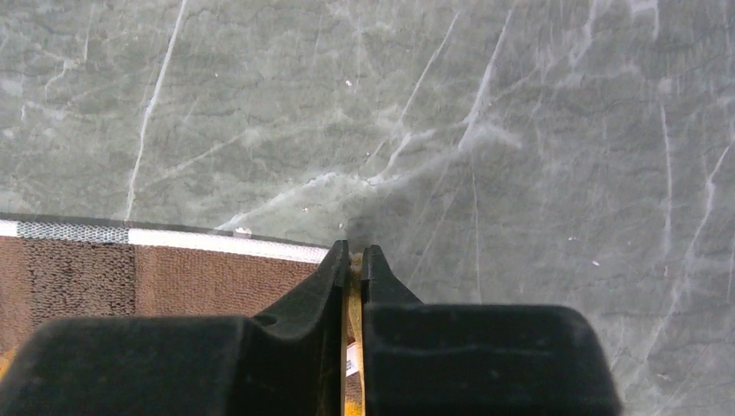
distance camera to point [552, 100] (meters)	0.14
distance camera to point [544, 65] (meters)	0.14
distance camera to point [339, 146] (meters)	0.15
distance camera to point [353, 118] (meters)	0.14
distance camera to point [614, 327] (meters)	0.15
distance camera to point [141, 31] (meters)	0.14
